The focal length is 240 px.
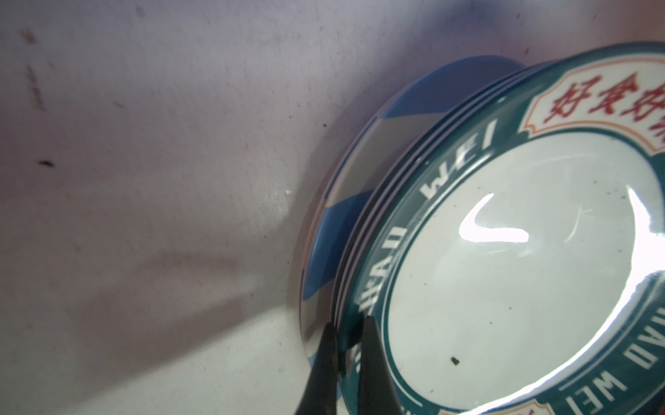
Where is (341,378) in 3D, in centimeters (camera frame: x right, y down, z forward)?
(0.4, 6.2, 9.2)

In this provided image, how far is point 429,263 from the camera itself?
101mm

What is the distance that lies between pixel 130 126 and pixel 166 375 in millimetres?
90

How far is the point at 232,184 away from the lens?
0.085 m

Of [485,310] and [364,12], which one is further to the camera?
[485,310]

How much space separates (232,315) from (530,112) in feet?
0.424

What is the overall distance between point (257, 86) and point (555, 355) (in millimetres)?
209

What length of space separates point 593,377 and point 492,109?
0.584 ft

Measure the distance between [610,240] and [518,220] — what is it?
0.060m

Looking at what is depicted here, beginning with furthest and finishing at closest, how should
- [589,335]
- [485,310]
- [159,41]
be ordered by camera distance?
1. [589,335]
2. [485,310]
3. [159,41]

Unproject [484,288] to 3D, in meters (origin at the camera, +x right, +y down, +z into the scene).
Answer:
(0.072, 0.036, 0.113)

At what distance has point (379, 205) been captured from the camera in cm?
7.8

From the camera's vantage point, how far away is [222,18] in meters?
0.070

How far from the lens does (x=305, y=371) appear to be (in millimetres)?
128

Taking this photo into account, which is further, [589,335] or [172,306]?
[589,335]

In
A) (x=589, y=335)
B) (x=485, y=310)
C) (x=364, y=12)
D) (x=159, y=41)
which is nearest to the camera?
(x=159, y=41)

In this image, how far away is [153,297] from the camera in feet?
0.280

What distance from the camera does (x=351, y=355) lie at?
90 mm

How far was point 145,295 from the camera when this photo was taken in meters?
0.084

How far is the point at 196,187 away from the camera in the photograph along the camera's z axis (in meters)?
0.080

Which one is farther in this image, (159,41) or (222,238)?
(222,238)

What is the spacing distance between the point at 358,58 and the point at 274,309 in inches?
4.13

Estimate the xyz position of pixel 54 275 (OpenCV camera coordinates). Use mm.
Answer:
(-83, 19, 71)
